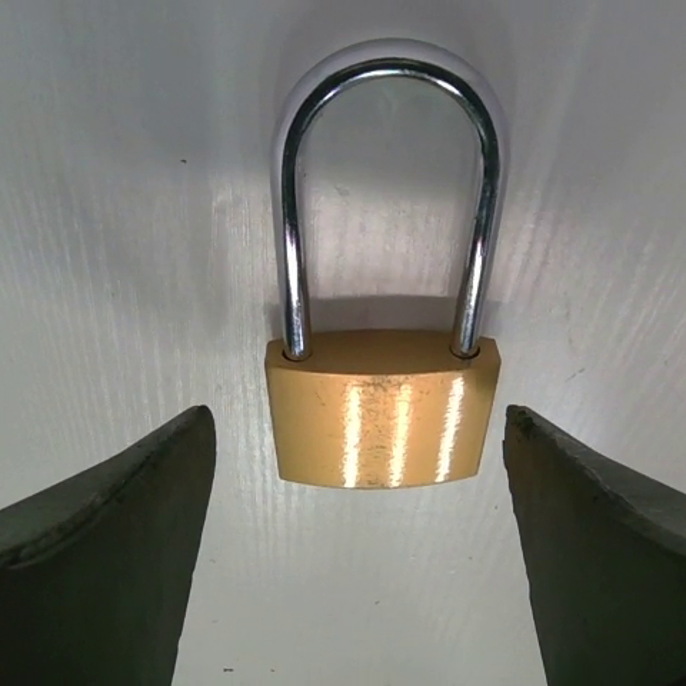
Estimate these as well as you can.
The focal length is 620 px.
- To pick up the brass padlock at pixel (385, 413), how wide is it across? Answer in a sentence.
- In reality, the brass padlock at pixel (385, 413) is 1.9in wide.
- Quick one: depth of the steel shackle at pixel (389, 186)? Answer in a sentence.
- The picture puts the steel shackle at pixel (389, 186) at a depth of 5.0in.
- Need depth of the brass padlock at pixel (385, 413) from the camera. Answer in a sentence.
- The brass padlock at pixel (385, 413) is at a depth of 6.1in.
